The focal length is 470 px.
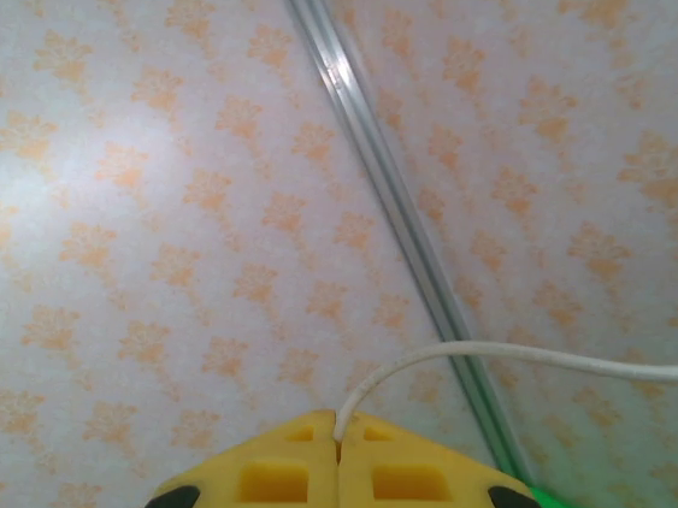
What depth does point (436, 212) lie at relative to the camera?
0.56 m

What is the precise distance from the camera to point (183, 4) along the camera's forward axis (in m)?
0.53

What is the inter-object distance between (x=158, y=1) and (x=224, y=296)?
339mm

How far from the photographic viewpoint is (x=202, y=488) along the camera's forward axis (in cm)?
6.3

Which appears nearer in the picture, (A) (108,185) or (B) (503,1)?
(B) (503,1)

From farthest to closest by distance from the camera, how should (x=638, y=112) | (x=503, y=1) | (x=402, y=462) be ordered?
(x=503, y=1) > (x=638, y=112) > (x=402, y=462)

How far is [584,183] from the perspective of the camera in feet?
1.18

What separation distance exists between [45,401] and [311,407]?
0.30 meters

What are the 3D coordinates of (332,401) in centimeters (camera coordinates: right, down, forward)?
(-0.8, 19.1, 60.9)

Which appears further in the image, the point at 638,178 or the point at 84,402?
the point at 84,402

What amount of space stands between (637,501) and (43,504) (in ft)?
2.07

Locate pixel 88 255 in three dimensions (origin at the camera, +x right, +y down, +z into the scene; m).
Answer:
(-0.270, 0.002, 0.507)

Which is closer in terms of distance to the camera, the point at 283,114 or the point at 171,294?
the point at 171,294

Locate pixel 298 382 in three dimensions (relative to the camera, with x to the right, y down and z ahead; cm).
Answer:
(-5.2, 16.1, 59.1)

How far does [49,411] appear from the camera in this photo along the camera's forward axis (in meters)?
0.50

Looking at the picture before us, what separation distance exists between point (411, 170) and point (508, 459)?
44.3 cm

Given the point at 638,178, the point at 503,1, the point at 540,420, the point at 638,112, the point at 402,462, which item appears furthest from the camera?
the point at 540,420

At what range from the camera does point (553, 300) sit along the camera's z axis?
45.8 cm

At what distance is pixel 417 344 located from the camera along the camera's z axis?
25.47 inches

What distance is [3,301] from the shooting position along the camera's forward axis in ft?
1.58

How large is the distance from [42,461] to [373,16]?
586mm

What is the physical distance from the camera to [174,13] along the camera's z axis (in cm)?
52.6
